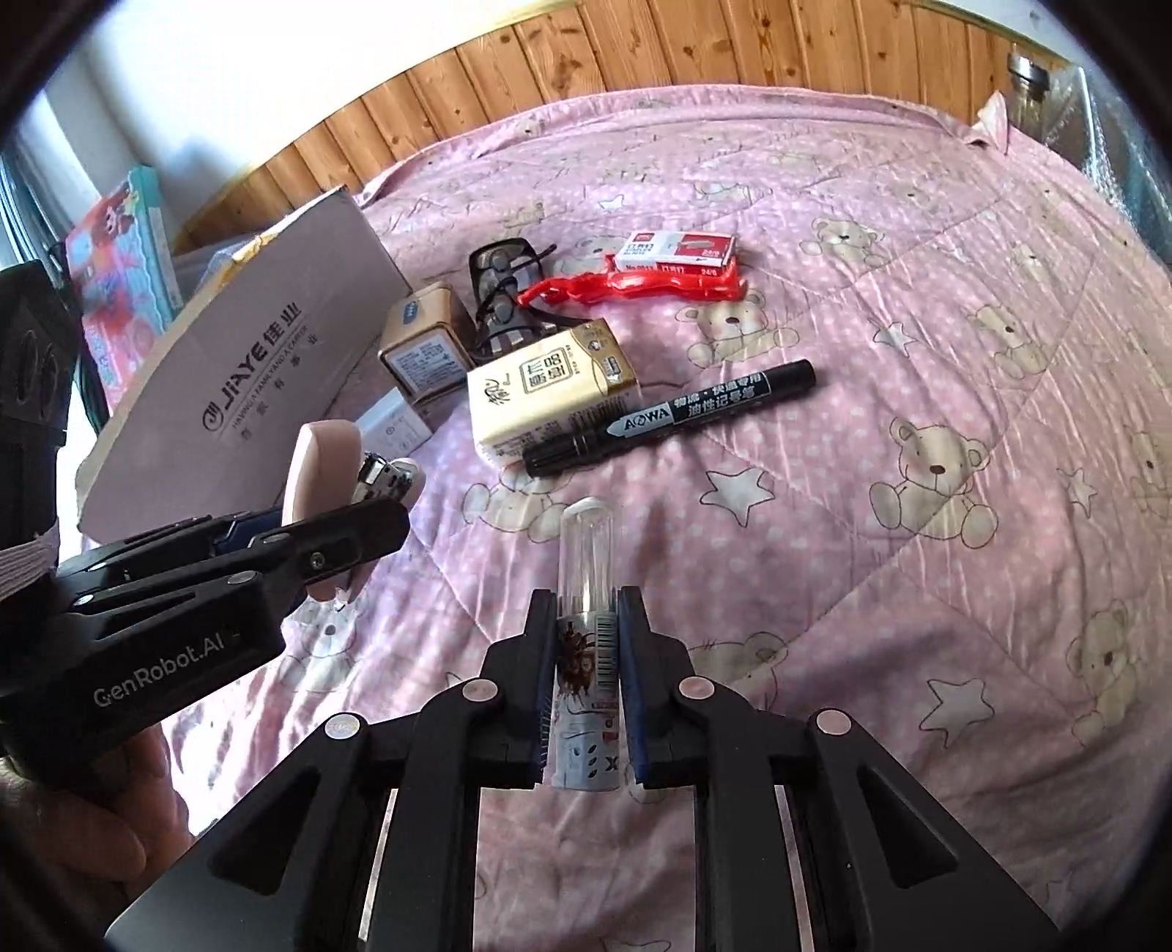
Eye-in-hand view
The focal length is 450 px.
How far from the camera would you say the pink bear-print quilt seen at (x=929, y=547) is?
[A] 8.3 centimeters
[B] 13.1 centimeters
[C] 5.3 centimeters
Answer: B
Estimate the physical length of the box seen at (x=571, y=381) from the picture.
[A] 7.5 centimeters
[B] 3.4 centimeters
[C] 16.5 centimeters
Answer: A
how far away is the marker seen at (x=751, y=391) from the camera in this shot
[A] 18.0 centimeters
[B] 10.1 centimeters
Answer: A
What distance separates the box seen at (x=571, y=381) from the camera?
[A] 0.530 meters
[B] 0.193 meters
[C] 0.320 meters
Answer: B
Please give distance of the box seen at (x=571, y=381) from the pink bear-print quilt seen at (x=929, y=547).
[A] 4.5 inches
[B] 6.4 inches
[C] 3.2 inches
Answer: B
